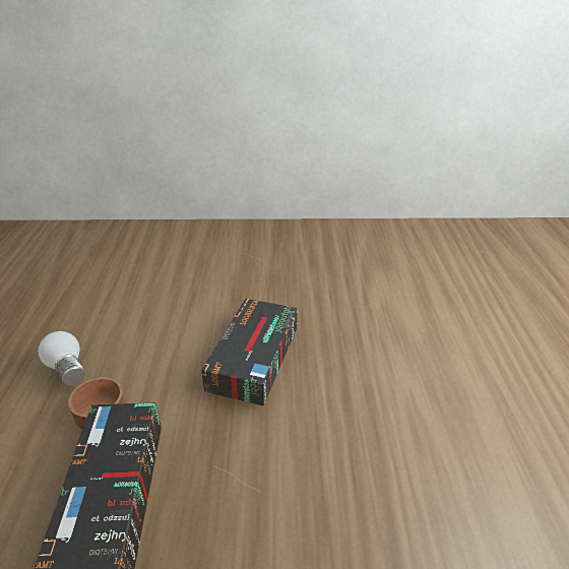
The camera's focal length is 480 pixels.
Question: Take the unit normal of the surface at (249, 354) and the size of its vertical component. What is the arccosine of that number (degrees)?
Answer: 0

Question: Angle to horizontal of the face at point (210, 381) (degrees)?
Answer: 90

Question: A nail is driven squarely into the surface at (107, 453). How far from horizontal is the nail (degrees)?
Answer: 90

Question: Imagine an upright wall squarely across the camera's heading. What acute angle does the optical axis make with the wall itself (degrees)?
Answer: 55

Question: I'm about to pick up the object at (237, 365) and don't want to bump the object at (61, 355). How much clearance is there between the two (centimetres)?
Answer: 8.8

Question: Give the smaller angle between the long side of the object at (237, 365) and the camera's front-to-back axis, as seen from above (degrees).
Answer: 17

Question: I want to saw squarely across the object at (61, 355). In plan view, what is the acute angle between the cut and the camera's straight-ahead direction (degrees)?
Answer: 53

